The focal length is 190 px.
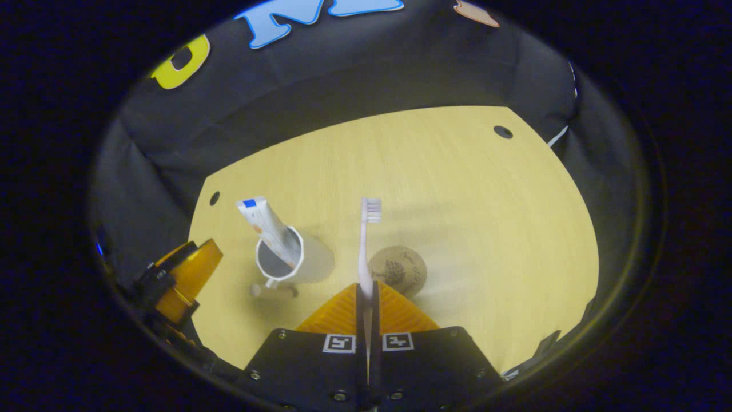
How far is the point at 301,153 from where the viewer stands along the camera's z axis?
0.49 m

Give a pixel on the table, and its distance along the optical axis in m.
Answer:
(486, 229), 0.268 m

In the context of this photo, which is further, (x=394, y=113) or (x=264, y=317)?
(x=394, y=113)

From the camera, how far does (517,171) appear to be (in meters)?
0.28

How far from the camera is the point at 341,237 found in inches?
13.21

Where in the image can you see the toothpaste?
(269, 229)

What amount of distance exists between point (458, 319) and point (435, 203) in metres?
0.23

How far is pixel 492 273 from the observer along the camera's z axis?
0.23 meters

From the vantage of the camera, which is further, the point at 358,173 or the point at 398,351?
the point at 358,173

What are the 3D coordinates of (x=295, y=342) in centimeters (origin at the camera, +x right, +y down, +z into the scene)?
(-2.9, 6.1, 6.6)

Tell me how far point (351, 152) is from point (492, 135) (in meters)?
0.38

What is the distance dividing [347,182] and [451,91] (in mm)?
433

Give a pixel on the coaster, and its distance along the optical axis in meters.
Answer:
[398, 270], 0.288 meters

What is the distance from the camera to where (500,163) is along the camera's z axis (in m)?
0.31

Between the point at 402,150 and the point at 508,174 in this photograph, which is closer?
the point at 508,174

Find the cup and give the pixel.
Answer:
(300, 260)

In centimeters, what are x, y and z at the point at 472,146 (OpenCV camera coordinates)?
(26.1, -20.3, 34.7)

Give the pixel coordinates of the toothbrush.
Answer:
[364, 252]

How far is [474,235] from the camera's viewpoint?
0.891 ft

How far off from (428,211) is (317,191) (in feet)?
0.78

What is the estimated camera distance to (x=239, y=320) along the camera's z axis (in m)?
0.31

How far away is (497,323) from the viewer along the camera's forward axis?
7.52 inches
